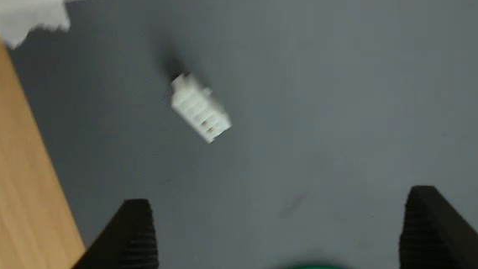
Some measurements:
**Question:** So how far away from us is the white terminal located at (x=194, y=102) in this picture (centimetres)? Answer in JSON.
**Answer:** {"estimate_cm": 21.3}

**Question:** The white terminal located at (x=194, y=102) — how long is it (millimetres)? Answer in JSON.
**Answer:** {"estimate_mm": 32}

